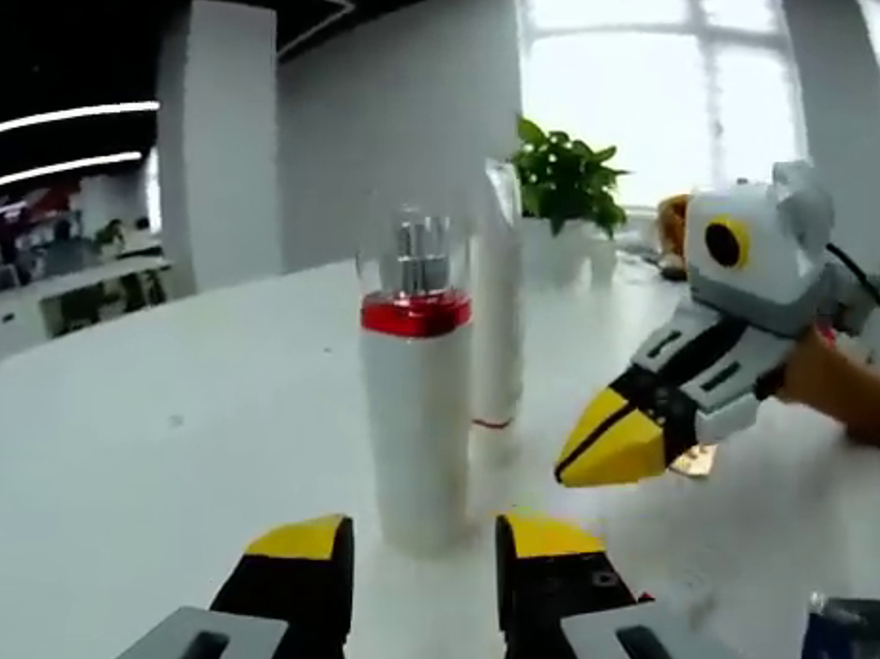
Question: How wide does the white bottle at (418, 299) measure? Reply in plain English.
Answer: From the image, the width of the white bottle at (418, 299) is estimated at 4 centimetres.

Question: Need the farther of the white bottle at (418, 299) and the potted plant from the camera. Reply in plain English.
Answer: Between the white bottle at (418, 299) and the potted plant, the object deeper in the scene is the potted plant.

